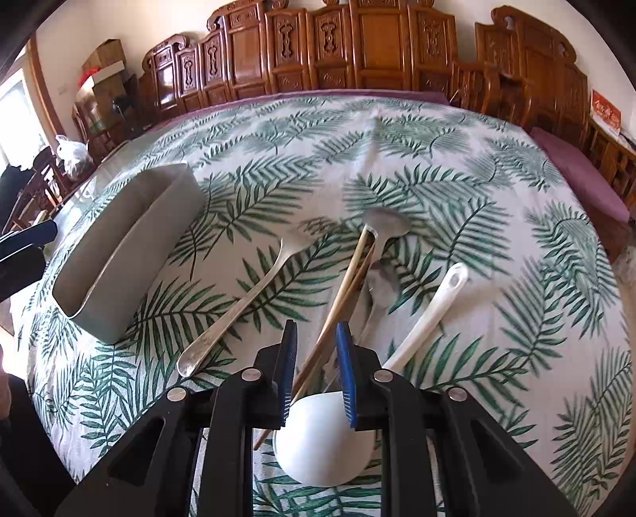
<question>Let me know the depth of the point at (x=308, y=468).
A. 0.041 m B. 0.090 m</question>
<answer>B.</answer>
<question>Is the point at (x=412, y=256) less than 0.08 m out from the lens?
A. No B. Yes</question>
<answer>A.</answer>
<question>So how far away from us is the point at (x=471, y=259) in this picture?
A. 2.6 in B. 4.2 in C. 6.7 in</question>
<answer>C.</answer>
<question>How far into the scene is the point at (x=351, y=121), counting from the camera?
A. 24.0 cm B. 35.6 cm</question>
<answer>B.</answer>
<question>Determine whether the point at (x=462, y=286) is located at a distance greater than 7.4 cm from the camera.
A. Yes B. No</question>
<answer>A.</answer>
